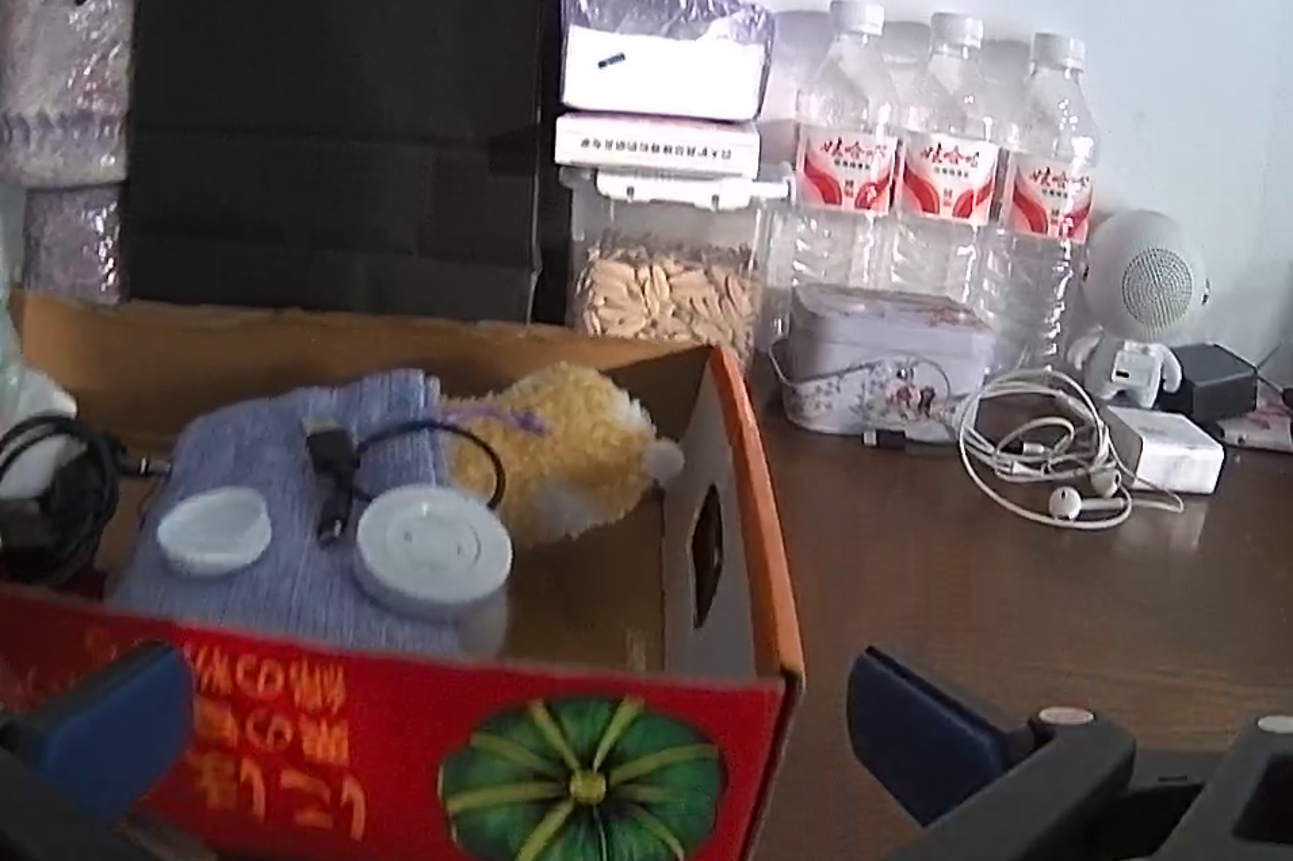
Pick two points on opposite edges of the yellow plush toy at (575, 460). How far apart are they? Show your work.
Physical size ≈ 5.6 cm
Edges: (526, 376), (612, 522)
Apparent size = √((612 − 526)² + (522 − 376)²) = 169 px
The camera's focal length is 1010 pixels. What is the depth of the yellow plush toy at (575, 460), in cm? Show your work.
Distance from the camera = focal length × physical size ÷ apparent size = 1010 × 5.6 ÷ 169 = 33.5 cm
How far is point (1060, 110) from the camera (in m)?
0.517
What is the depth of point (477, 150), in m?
0.523
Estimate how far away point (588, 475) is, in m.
0.319
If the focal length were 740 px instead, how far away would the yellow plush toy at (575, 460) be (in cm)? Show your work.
Distance from the camera = focal length × physical size ÷ apparent size = 740 × 5.6 ÷ 169 = 24.5 cm
